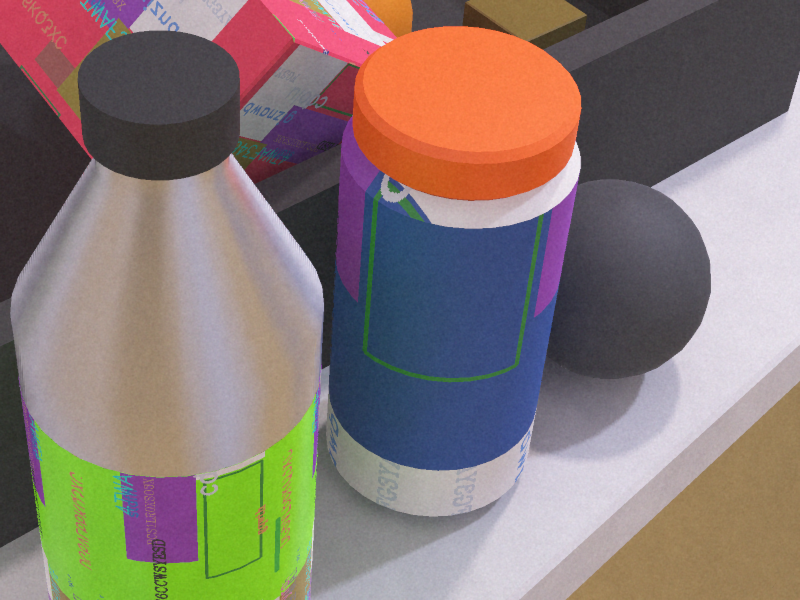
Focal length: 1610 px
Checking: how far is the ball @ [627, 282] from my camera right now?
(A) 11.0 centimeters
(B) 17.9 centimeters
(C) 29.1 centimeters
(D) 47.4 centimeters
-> D
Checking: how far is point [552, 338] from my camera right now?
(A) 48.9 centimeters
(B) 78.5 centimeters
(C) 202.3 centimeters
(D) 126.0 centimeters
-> A
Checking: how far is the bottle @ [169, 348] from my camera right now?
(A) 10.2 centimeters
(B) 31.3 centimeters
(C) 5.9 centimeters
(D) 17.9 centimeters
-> B
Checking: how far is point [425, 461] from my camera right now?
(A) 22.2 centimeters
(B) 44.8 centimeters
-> B
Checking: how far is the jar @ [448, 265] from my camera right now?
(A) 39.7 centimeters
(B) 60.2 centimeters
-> A
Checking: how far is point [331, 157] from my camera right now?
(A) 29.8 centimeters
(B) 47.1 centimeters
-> B
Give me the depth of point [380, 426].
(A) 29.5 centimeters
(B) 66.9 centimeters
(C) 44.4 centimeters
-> C
